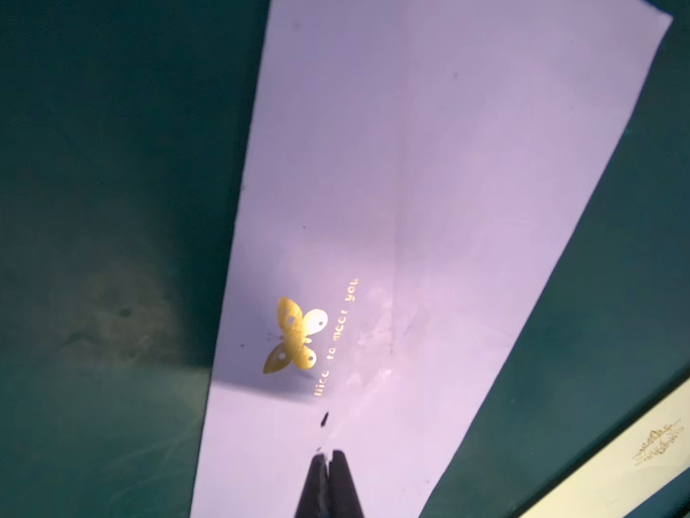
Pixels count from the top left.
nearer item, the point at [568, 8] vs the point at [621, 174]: the point at [568, 8]
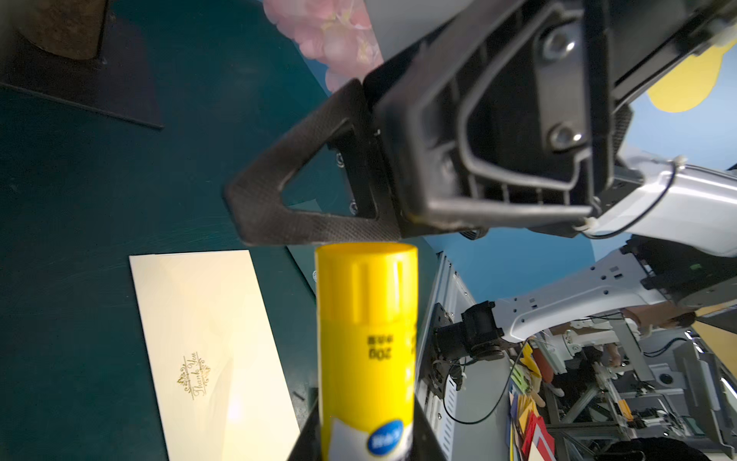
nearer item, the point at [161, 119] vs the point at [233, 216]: the point at [233, 216]
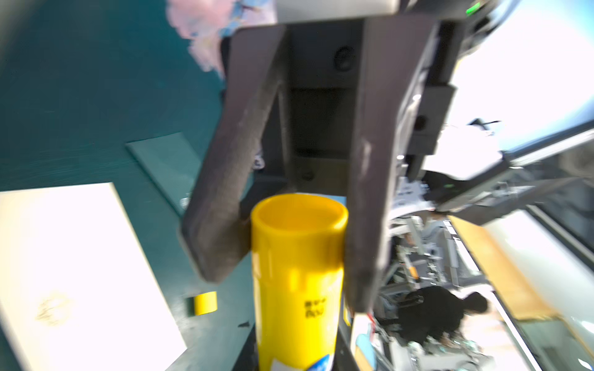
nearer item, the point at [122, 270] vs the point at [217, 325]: the point at [122, 270]
